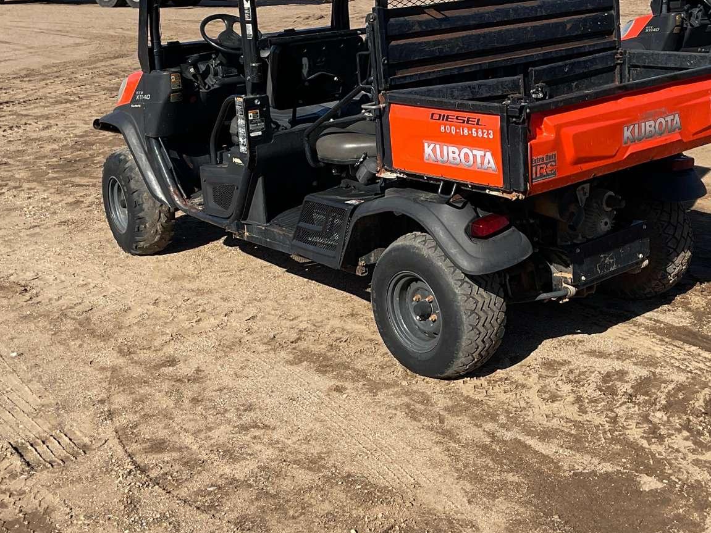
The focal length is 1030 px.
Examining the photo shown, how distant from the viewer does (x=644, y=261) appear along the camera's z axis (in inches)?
188

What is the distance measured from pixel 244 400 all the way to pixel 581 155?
1.78 metres

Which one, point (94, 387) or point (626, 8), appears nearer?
point (94, 387)

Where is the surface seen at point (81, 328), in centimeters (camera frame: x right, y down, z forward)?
(-141, 32, 546)

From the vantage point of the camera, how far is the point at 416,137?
14.0 feet

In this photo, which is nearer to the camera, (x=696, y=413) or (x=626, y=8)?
(x=696, y=413)

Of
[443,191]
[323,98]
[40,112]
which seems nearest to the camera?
[443,191]

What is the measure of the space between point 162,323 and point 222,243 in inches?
54.0

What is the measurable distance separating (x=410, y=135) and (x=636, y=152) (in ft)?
3.20

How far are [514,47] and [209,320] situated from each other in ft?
6.94

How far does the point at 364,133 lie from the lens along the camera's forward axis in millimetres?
5042

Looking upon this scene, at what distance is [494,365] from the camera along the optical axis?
15.4 ft

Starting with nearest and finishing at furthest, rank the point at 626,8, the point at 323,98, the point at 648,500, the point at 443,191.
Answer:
the point at 648,500, the point at 443,191, the point at 323,98, the point at 626,8

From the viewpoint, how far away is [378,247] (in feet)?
16.1

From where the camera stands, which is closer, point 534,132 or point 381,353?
point 534,132

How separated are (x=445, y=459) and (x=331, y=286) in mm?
2070

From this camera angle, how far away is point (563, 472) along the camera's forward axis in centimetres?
377

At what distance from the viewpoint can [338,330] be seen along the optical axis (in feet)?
17.2

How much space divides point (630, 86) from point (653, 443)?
4.81 ft

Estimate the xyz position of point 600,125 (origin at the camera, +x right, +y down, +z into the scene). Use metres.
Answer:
(1.00, -0.57, 4.12)

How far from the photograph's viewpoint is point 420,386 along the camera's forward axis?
15.0ft

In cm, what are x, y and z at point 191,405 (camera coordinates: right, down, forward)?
(-70, 59, 451)

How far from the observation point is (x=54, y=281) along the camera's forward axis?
6196mm
